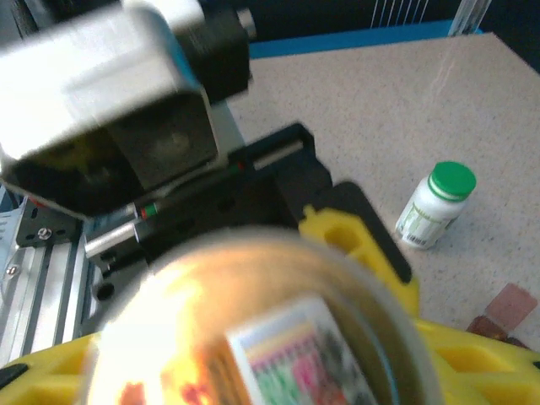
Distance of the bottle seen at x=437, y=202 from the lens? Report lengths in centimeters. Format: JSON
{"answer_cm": 31.6}
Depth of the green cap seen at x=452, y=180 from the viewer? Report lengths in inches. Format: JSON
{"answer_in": 12.1}
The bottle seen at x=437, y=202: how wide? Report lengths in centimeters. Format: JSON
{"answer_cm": 4.6}
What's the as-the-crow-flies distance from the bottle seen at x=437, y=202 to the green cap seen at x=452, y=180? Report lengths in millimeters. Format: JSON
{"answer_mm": 24}
